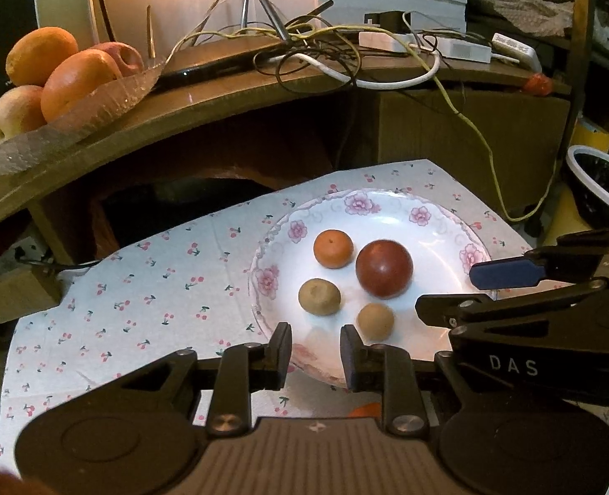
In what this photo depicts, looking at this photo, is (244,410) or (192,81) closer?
(244,410)

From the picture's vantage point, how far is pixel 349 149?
0.41m

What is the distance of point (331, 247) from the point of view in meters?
0.24

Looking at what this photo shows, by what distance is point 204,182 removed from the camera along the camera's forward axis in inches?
15.47

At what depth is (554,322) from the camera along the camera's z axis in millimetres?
72

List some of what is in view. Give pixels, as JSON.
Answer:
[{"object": "glowing panel", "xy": [198, 0]}]

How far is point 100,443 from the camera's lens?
0.04 meters

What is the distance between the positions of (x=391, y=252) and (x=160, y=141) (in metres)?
0.33

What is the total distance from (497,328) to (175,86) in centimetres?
39.7

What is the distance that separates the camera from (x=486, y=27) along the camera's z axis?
51.4 centimetres

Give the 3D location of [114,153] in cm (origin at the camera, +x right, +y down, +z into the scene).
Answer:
(-17.0, -8.5, 23.1)

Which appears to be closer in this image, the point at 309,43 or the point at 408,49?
the point at 408,49

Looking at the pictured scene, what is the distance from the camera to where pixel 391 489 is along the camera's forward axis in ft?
0.13

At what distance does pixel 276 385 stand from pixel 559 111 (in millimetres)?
625

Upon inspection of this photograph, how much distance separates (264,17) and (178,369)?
2.193ft

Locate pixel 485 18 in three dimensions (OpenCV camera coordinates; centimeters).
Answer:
(43.1, -56.7, 50.0)

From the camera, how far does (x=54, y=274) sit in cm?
27.7

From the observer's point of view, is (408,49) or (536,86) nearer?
(408,49)
